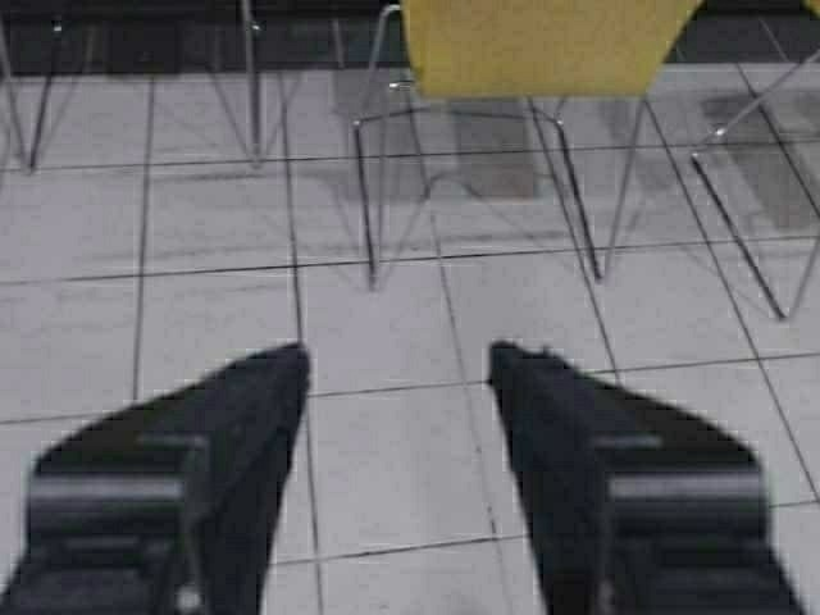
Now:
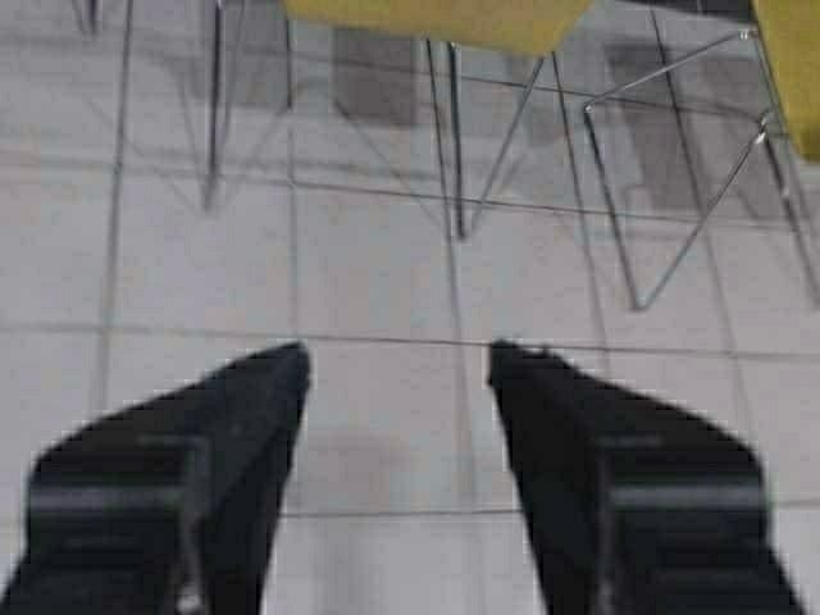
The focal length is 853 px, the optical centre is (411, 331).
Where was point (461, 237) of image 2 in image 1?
[598, 280]
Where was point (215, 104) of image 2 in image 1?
[365, 203]
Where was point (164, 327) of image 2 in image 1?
[350, 388]
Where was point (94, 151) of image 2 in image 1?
[273, 256]
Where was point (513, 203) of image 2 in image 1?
[640, 244]
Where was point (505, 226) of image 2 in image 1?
[637, 265]
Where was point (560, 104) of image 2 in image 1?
[668, 156]
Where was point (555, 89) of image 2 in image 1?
[659, 145]
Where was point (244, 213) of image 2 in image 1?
[403, 287]
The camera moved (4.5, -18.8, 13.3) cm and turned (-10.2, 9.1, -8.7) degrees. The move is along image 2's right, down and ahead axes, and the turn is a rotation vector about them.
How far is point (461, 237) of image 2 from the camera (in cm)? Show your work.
Match in image 1: (598, 280)
Lens distortion: small
Without the rotation = (598, 280) rotated by (10.2, -9.1, 8.7) degrees = (480, 147)
Shift in y = 147 − 237 = -90 px
Pixels from centre = 147 − 331 = -184 px
Depth = (focal length × move down − pixels from centre × move ahead) ÷ shift = (853 × (-18.8) − (-184) × 13.3) ÷ (-90) = (-16036.4 − (-2447.2)) ÷ (-90) = -13589.2 ÷ (-90) = 151.0 cm
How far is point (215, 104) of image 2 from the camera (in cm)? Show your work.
Match in image 1: (365, 203)
Lens distortion: small
Without the rotation = (365, 203) rotated by (10.2, -9.1, 8.7) degrees = (255, 21)
Shift in y = 21 − 104 = -83 px
Pixels from centre = 21 − 331 = -310 px
Depth = (focal length × move down − pixels from centre × move ahead) ÷ shift = (853 × (-18.8) − (-310) × 13.3) ÷ (-83) = (-16036.4 − (-4123)) ÷ (-83) = -11913.4 ÷ (-83) = 143.5 cm
